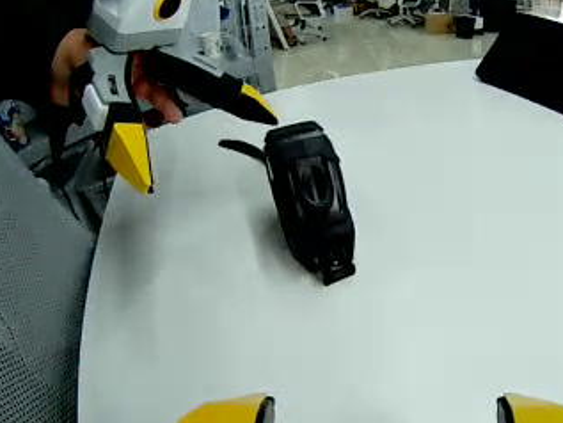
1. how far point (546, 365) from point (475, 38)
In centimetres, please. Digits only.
458.8
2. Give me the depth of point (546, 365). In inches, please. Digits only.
6.1
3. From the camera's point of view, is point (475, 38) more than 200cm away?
yes
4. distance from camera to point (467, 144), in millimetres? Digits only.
359
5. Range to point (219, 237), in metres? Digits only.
0.311
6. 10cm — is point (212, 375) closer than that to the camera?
no
